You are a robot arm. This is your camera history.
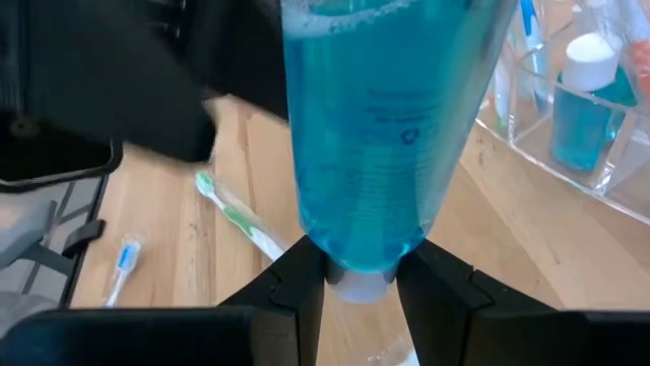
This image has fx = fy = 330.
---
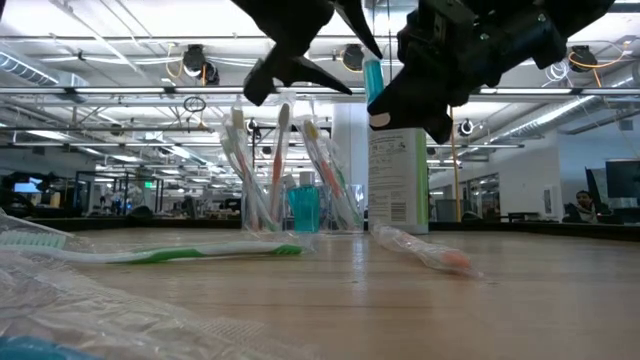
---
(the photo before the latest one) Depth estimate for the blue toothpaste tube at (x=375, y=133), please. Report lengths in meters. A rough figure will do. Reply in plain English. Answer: Looks like 0.05m.
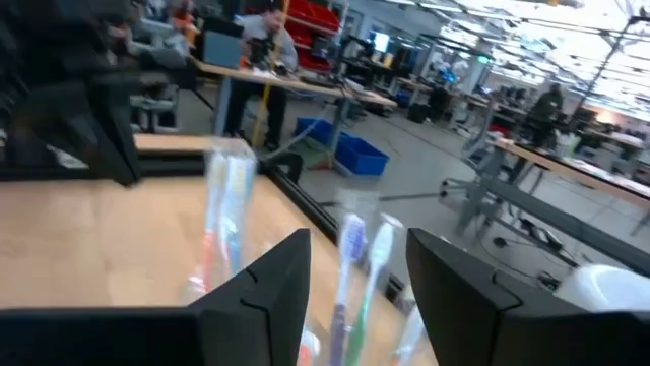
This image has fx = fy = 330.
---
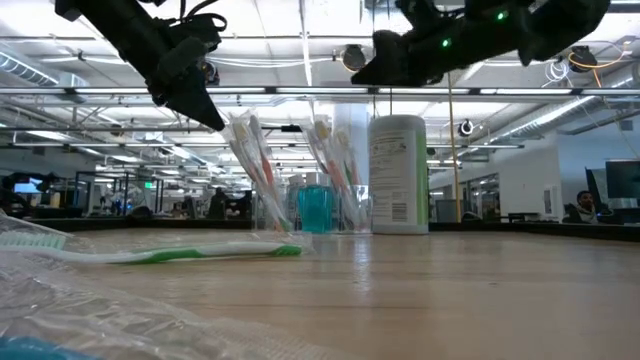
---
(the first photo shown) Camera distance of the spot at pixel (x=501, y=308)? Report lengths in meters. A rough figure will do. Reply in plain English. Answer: About 0.06m from the camera.
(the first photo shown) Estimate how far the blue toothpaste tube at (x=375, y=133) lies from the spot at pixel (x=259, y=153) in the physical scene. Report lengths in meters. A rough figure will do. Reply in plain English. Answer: 0.33m
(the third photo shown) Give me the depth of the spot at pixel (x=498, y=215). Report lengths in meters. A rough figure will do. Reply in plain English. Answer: The camera is 2.78m from the spot at pixel (x=498, y=215).
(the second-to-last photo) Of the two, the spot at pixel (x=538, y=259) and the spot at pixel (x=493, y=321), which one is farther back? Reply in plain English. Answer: The spot at pixel (x=538, y=259), I'd say.
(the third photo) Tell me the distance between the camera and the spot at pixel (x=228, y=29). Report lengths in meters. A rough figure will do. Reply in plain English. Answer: I'd estimate 1.97m.
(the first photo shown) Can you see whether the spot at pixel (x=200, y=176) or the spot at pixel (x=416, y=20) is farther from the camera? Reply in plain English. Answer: The spot at pixel (x=200, y=176) is farther.
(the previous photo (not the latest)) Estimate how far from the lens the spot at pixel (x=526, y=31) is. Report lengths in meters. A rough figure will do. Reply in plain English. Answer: Its depth is about 4.79m.
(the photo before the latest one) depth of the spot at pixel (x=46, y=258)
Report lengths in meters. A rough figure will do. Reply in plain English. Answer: Around 0.34m.
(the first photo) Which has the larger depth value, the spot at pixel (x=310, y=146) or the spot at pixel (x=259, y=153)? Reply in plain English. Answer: The spot at pixel (x=259, y=153).
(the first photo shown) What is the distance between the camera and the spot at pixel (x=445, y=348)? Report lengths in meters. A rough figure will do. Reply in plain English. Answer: Somewhere near 0.07m.
